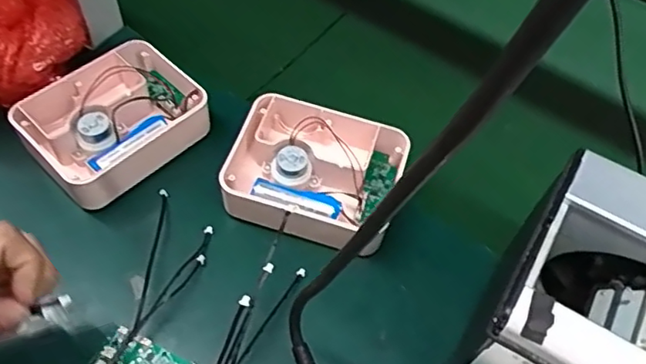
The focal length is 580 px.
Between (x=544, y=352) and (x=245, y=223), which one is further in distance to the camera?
(x=245, y=223)

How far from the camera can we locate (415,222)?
45.7cm

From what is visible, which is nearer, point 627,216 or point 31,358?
point 627,216

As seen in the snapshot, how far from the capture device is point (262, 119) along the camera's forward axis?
0.459 meters

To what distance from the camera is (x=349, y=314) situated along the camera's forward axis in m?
0.404

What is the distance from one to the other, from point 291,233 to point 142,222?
4.78 inches

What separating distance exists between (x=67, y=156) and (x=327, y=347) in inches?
9.91

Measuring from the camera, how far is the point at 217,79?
0.906 meters

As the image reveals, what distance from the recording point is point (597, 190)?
0.309 m

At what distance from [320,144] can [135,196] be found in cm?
15.8

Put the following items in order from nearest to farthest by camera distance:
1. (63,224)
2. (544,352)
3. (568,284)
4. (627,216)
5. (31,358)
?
1. (544,352)
2. (627,216)
3. (568,284)
4. (31,358)
5. (63,224)

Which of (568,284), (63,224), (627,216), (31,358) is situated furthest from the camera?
(63,224)

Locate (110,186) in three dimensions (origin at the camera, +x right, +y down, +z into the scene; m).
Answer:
(-0.158, 0.003, 0.429)

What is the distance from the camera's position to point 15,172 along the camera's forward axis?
0.461m

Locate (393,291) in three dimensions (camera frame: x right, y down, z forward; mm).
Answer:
(52, 81, 426)

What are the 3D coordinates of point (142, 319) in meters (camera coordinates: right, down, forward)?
(-0.121, 0.092, 0.385)

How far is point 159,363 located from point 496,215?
294 mm

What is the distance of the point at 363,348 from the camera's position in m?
0.396

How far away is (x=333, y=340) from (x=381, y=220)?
0.211 metres

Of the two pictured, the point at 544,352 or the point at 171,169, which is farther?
the point at 171,169

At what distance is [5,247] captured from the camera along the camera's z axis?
29.4 centimetres

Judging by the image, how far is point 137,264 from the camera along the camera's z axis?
0.426m

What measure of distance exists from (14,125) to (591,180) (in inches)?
15.76
